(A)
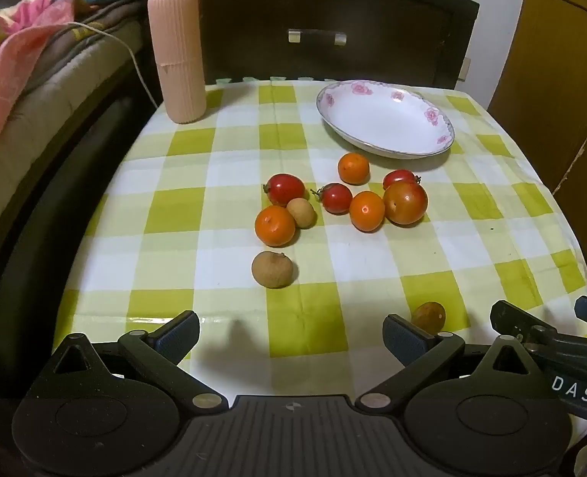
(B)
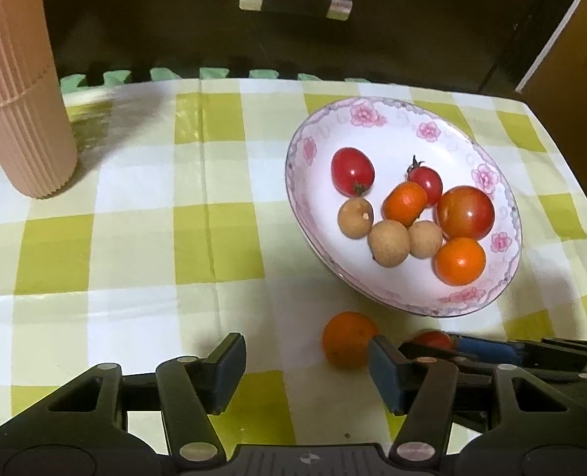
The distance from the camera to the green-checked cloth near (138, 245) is 21.8cm.
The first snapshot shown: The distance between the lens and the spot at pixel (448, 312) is 20.8cm.
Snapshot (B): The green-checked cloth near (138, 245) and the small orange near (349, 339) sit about 14.0cm from each other.
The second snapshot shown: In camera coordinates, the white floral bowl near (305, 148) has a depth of 25.0cm.
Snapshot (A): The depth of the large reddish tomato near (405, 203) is 23.7cm.
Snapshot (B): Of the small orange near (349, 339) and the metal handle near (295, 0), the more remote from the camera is the metal handle.
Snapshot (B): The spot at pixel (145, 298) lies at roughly 20.3cm from the camera.
